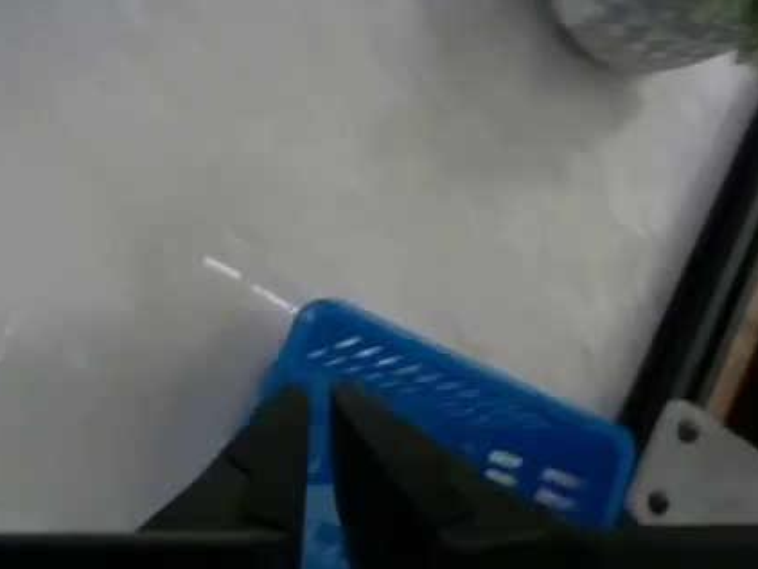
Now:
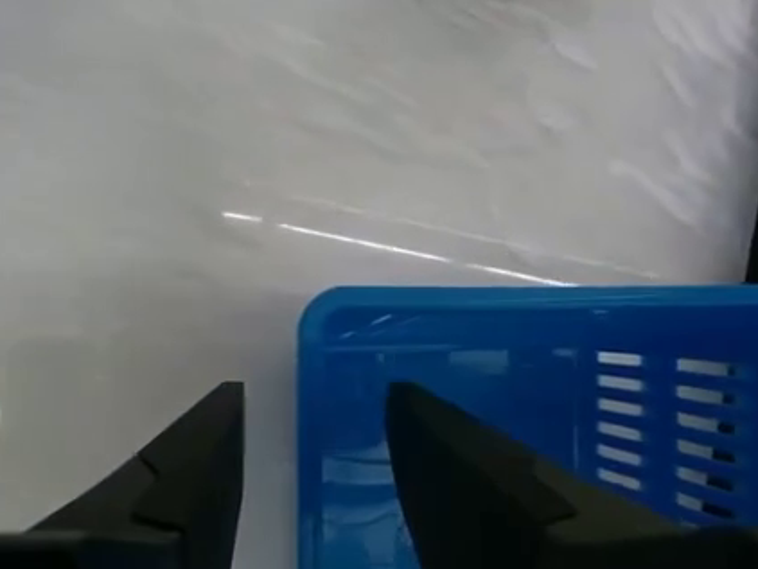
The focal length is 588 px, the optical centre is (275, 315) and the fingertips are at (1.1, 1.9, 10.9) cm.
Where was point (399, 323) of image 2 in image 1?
[357, 354]
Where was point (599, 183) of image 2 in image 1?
[533, 298]
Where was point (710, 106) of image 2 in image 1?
[630, 268]
